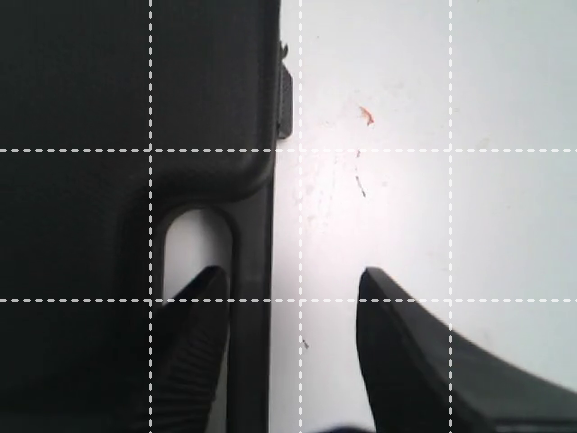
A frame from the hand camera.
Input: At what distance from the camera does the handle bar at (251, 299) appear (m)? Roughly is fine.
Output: 0.15
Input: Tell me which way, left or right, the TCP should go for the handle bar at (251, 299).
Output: left
